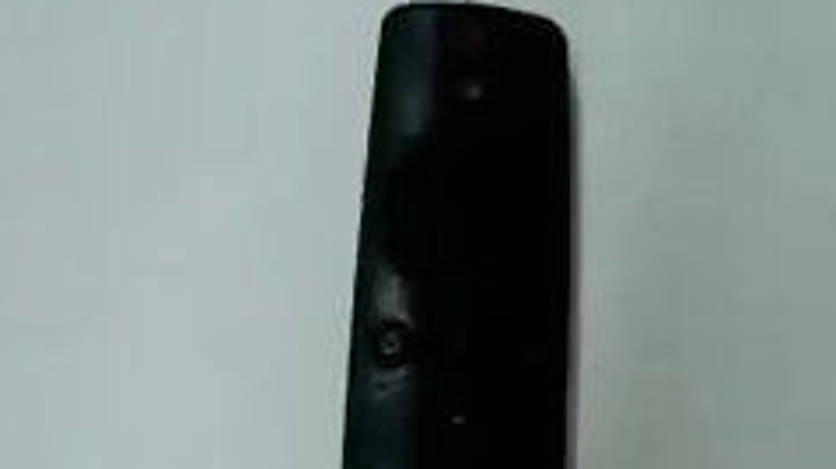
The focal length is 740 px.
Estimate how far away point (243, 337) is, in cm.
13.5
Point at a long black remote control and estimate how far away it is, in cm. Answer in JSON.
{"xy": [459, 358], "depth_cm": 12.0}
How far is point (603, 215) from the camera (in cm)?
14.2
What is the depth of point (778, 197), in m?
0.144
